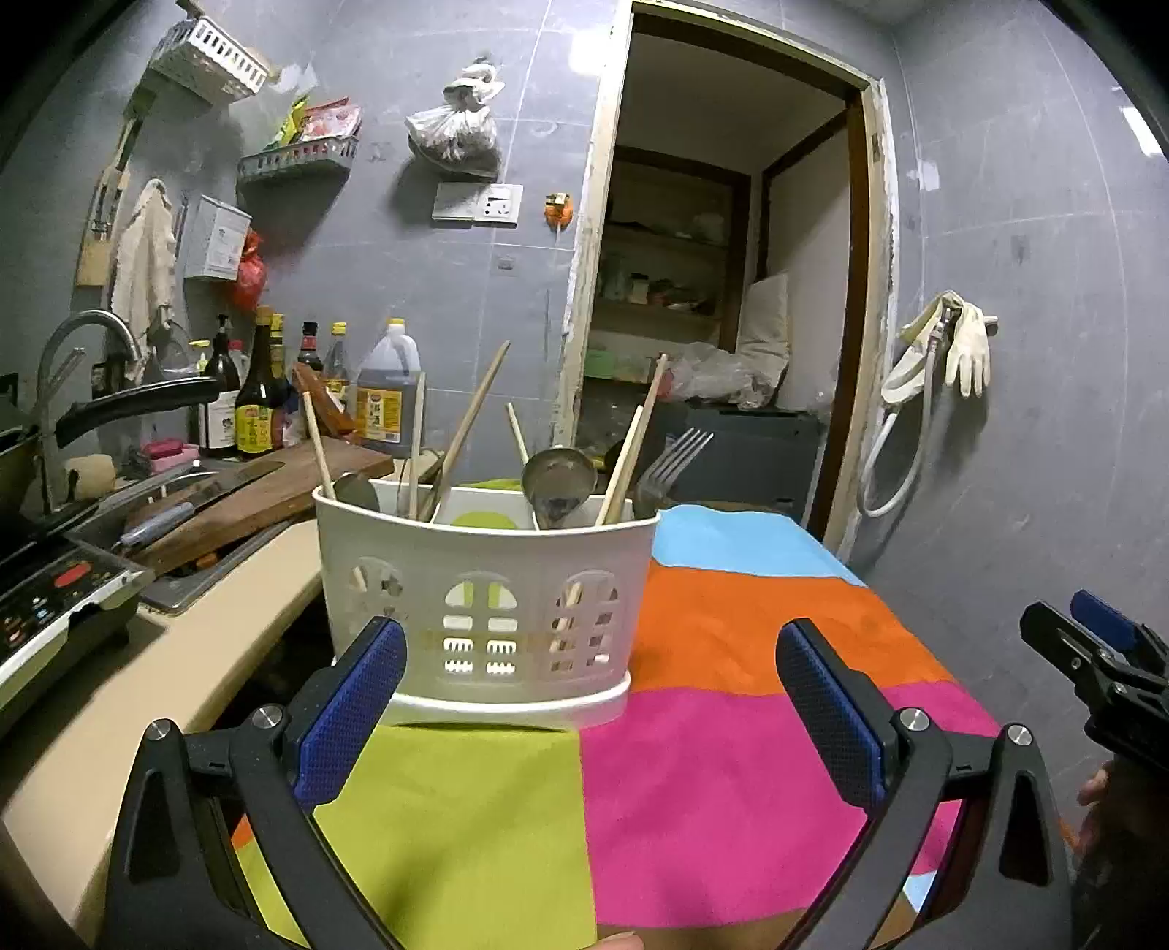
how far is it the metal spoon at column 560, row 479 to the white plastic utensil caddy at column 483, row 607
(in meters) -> ~0.083 m
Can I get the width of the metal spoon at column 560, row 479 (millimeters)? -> ~43 mm
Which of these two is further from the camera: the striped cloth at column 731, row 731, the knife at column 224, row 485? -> the knife
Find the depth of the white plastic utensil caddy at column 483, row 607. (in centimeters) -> ~20.6 cm
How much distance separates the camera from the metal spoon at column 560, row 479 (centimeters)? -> ~24.9 cm
